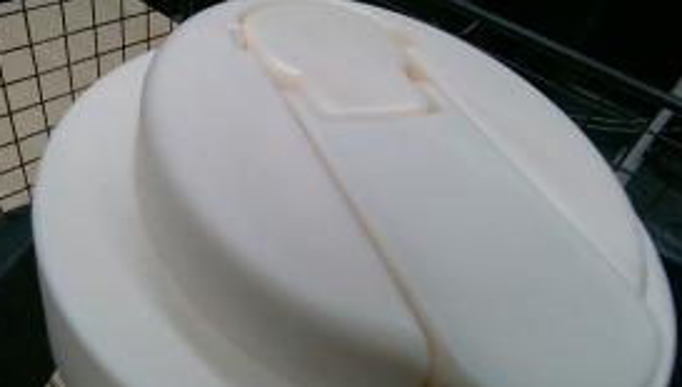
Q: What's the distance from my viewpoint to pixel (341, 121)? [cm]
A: 6.8 cm
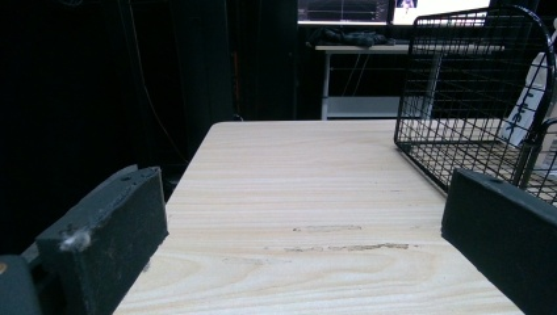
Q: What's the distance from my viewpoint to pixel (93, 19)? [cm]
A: 110.7 cm
